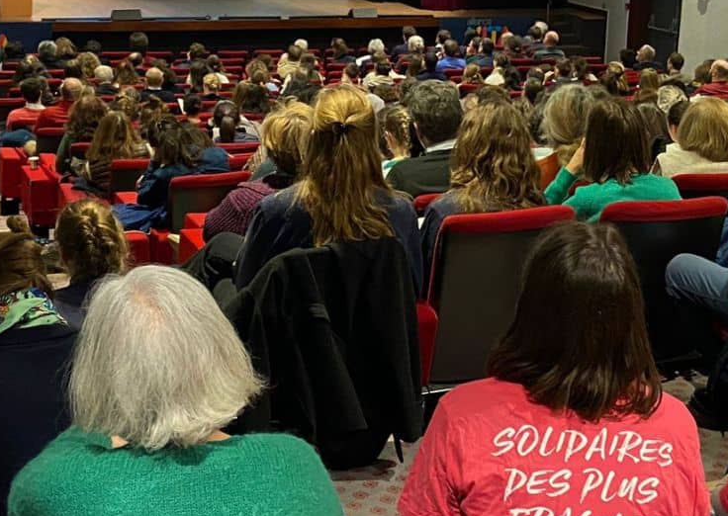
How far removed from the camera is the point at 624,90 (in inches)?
397

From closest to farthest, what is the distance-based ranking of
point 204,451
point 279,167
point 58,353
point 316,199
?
point 204,451 → point 58,353 → point 316,199 → point 279,167

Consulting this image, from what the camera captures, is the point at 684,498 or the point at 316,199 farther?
the point at 316,199

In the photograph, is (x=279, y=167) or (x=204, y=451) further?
(x=279, y=167)

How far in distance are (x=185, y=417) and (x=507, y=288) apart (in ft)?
7.10

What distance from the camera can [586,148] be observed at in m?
4.13

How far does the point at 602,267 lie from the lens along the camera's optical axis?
78.5 inches

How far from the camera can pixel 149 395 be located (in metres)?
1.74

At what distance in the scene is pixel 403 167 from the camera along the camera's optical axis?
4.54m

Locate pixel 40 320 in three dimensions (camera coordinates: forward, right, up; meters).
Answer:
(2.41, -0.62, -0.12)

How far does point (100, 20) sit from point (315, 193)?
1459 centimetres

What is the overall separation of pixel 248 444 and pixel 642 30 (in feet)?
61.3

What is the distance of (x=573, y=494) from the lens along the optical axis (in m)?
1.92

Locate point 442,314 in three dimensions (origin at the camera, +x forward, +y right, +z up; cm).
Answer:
(380, 24, -17)

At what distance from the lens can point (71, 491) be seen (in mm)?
1693

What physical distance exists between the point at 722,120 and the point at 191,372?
11.7 feet

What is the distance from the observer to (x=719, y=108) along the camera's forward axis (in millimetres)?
4895

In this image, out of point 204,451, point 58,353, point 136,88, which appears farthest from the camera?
point 136,88

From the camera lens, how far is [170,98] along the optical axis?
10998 millimetres

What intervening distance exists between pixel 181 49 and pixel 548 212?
15001 mm

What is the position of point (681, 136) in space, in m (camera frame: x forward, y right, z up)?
(5.02, 1.29, 0.50)

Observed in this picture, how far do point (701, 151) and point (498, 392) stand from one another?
3125 mm

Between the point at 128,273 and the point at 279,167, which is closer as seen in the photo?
the point at 128,273
